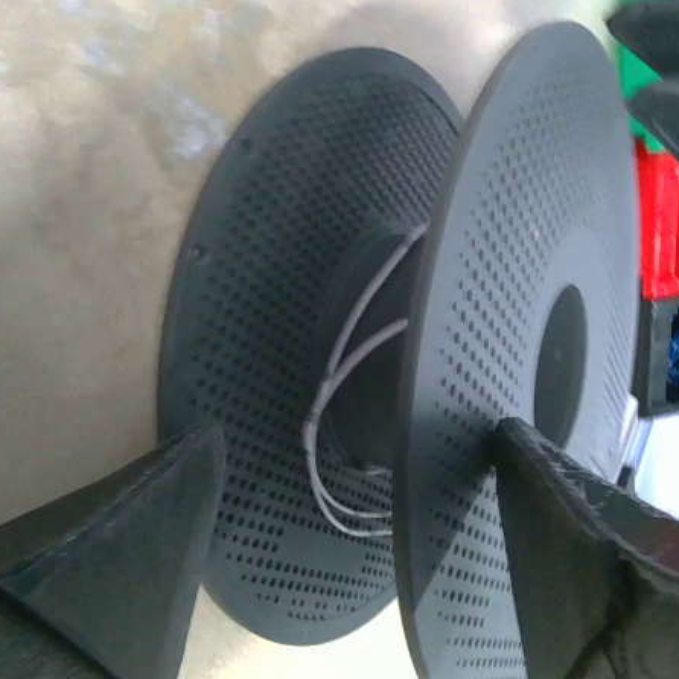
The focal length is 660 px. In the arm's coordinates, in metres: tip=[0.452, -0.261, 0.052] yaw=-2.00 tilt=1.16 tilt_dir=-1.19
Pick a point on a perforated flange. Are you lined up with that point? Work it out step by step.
Perforated flange: pixel (337, 154)
Where the gripper would land if it went straight down: (359, 430)
Error right in the picture: about 0.040 m (measured parallel to the ground, though from here the point appears left of the landing spot)
Error up in the picture: about 0.068 m
Picture right, in the arm's axes = (cos(yaw), sin(yaw)) = (cos(-2.00), sin(-2.00)) = (-0.416, -0.909)
Picture up, in the arm's axes = (-sin(yaw), cos(yaw)) = (0.909, -0.416)
Move = error right * picture right + error up * picture up = 0.040 * (-0.416, -0.909) + 0.068 * (0.909, -0.416) = (0.045, -0.065) m
Target = tip + move = (0.452, -0.261) + (0.045, -0.065) = (0.497, -0.326) m
Distance to move = sqrt(0.045^2 + (-0.065)^2) = 0.079 m
Lined up (within 0.02 m)? 0.079 >= 0.02, so no
